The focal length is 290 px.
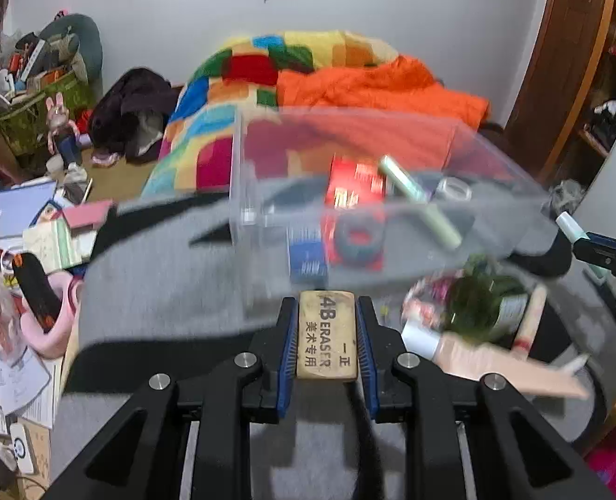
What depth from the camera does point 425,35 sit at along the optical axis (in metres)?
1.349

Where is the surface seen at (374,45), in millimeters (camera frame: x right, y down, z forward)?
(209, -681, 758)

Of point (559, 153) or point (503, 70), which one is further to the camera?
point (503, 70)

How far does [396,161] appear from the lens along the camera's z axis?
30.8cm

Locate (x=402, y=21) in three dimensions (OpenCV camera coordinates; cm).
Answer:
(55.7, -140.0, 127.4)

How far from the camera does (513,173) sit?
0.218 m

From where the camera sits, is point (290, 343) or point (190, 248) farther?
point (190, 248)

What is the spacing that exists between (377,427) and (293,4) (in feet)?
5.818

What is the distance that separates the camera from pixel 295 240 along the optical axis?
0.154 metres

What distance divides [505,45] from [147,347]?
100.52 inches

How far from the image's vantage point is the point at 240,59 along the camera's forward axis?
65.9 cm

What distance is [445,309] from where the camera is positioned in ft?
0.557

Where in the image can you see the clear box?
[374, 193]

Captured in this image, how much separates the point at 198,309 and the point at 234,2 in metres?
1.672

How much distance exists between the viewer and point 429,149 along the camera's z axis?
305 millimetres

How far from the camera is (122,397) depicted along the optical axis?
0.413 ft

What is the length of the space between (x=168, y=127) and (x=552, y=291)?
0.845 m

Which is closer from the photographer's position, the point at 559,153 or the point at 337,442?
the point at 337,442
